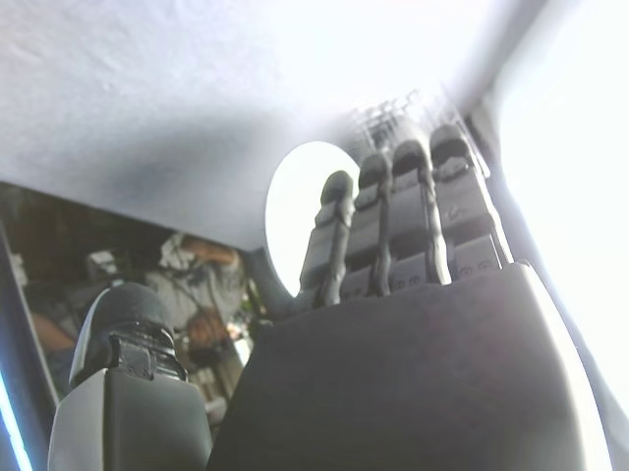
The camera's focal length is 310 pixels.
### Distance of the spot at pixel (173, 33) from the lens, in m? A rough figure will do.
~0.22 meters

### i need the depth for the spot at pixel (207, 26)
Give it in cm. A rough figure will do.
~23 centimeters

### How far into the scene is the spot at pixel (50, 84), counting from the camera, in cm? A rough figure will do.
~21 centimeters

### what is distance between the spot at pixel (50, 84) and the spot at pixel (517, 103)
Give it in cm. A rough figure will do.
~61 centimeters

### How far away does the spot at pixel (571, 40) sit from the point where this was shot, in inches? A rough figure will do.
~15 inches

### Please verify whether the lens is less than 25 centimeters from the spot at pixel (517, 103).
no

